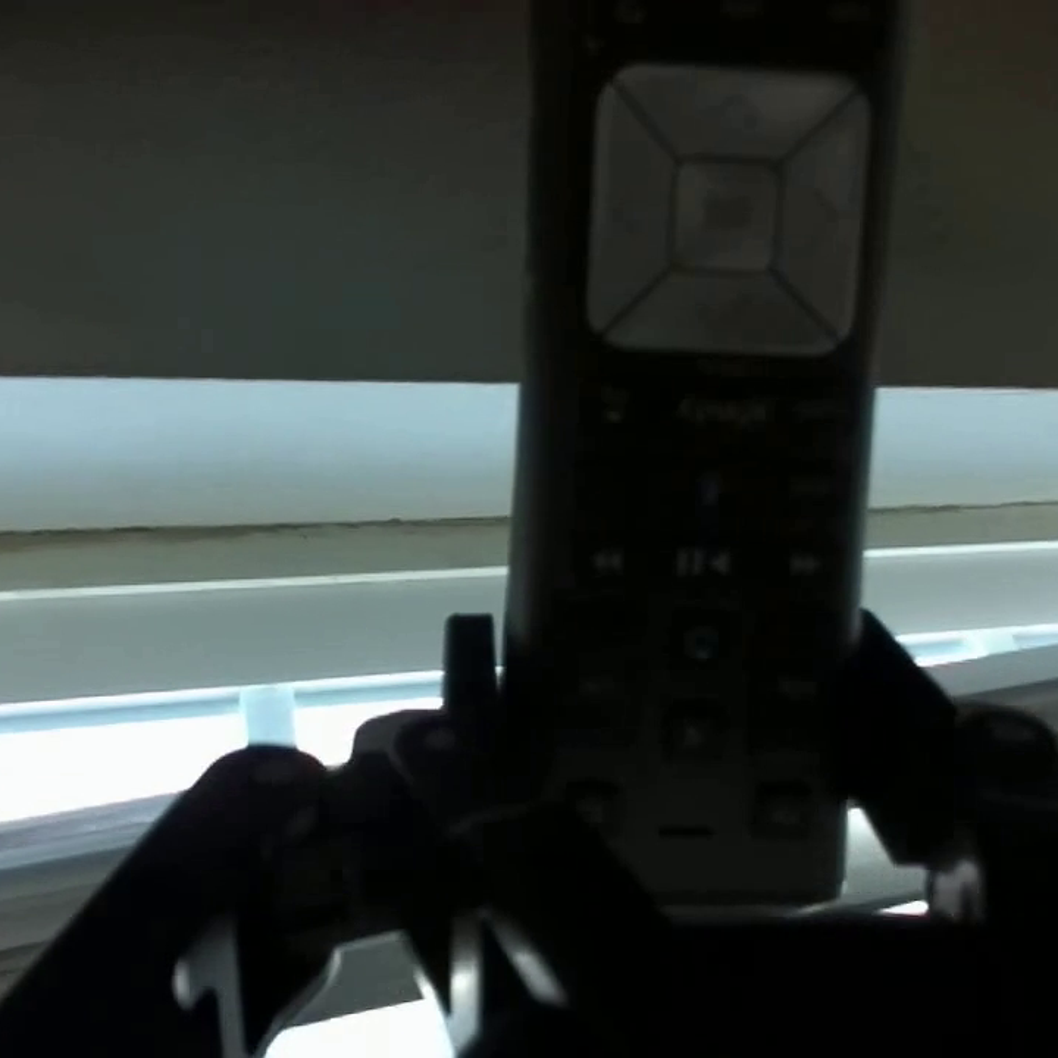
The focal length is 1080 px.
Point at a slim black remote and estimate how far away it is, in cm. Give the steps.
Pixel: (711, 100)
Edges: (519, 442), (867, 458)
Apparent size = sqrt((867 - 519)^2 + (458 - 442)^2) = 348 px
True size ≈ 4.5 cm
Depth = focal length * true size / apparent size = 1080 * 4.5 / 348 = 14.0 cm
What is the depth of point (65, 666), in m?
0.310
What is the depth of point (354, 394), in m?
0.289
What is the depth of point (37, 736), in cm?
30.8
